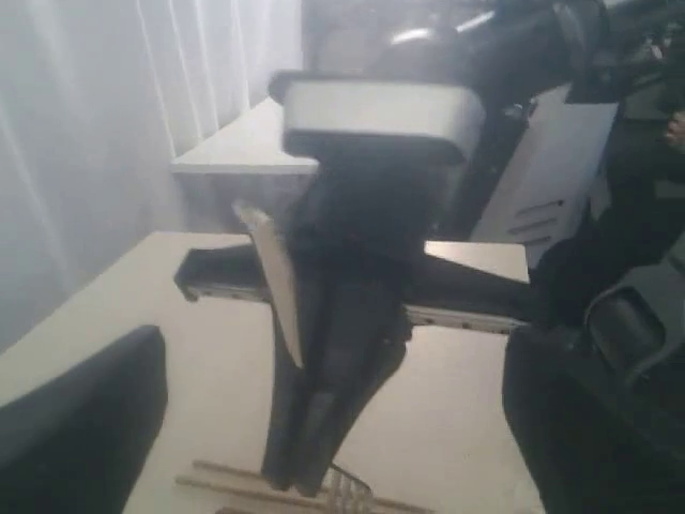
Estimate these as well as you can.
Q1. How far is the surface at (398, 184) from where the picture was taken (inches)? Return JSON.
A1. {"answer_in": 8.5}

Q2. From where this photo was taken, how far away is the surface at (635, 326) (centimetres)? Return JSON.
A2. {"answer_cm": 43.1}

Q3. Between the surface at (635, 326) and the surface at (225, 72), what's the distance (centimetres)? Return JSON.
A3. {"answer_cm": 133.3}

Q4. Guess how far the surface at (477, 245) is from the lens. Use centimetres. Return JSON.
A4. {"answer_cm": 91.2}

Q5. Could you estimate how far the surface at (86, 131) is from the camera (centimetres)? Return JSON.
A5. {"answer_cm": 102.9}

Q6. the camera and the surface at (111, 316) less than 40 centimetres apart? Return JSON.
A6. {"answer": false}

